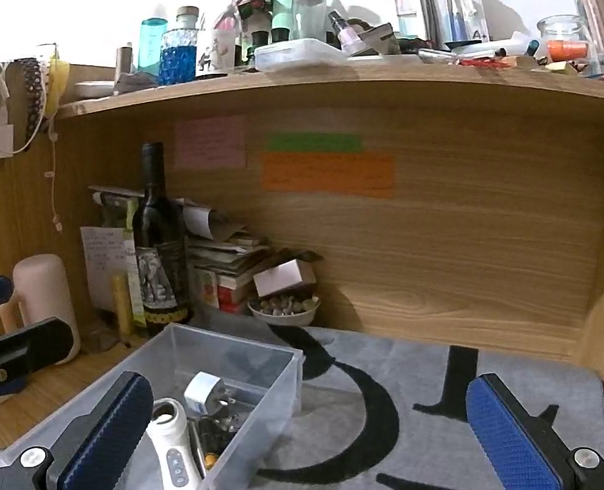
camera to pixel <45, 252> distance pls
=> Approx. 19.1 inches
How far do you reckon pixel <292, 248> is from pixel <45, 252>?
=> Approx. 15.7 inches
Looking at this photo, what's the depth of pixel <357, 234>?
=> Approx. 22.1 inches
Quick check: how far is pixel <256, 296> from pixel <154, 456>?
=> Approx. 11.7 inches
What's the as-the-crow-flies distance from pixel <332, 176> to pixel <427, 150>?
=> Approx. 5.7 inches
